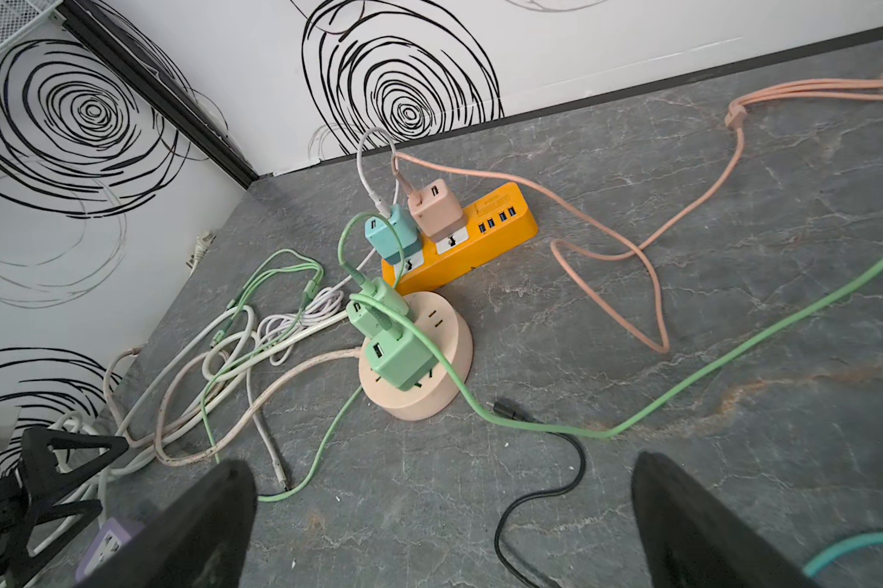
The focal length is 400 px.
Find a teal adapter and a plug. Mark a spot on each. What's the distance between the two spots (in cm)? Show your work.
Teal adapter: pixel (380, 235), depth: about 38.4 cm
Plug: pixel (436, 209), depth: about 37.2 cm
Gap in the image plane: about 5.8 cm
Depth gap = 38.4 - 37.2 = 1.2 cm
Total distance = sqrt(gap in the image plane^2 + depth gap^2) = sqrt(5.8^2 + 1.2^2) = 5.9 cm
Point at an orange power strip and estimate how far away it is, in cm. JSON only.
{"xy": [500, 222], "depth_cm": 37.7}
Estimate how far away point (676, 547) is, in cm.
7.7
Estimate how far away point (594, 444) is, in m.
0.266
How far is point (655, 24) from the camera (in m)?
0.413
